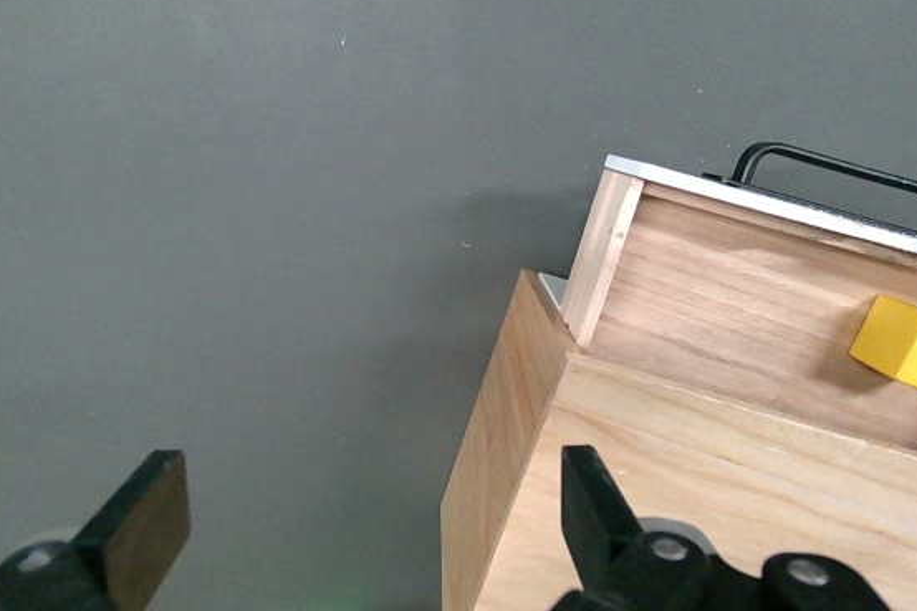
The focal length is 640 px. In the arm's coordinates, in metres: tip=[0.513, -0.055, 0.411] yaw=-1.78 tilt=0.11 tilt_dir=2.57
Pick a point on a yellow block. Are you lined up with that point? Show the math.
Yellow block: pixel (899, 340)
Going straight down, the gripper lands at: (424, 226)
Offset right in the image ~ 0.310 m
Offset up in the image ~ -0.052 m
Image right, in the arm's axes = (cos(yaw), sin(yaw)) = (cos(-1.78), sin(-1.78)) = (-0.208, -0.978)
Image up, in the arm's axes = (-sin(yaw), cos(yaw)) = (0.978, -0.208)
Move = offset right * image right + offset up * image up = 0.310 * (-0.208, -0.978) + (-0.052) * (0.978, -0.208) = (-0.115, -0.292) m
New position = tip + move = (0.513, -0.055) + (-0.115, -0.292) = (0.398, -0.347) m
Length of the move = sqrt((-0.115)**2 + (-0.292)**2) = 0.314 m
Lined up (within 0.02 m)? 0.314 >= 0.02, so no
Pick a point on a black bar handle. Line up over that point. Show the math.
Black bar handle: pixel (752, 156)
Going straight down, the gripper lands at: (424, 226)
Offset right in the image ~ 0.217 m
Offset up in the image ~ 0.066 m
Image right, in the arm's axes = (cos(yaw), sin(yaw)) = (cos(-1.78), sin(-1.78)) = (-0.208, -0.978)
Image up, in the arm's axes = (-sin(yaw), cos(yaw)) = (0.978, -0.208)
Move = offset right * image right + offset up * image up = 0.217 * (-0.208, -0.978) + 0.066 * (0.978, -0.208) = (0.019, -0.226) m
New position = tip + move = (0.513, -0.055) + (0.019, -0.226) = (0.532, -0.281) m
Length of the move = sqrt(0.019**2 + (-0.226)**2) = 0.227 m
Already lined up (within 0.02 m)? 0.227 >= 0.02, so no
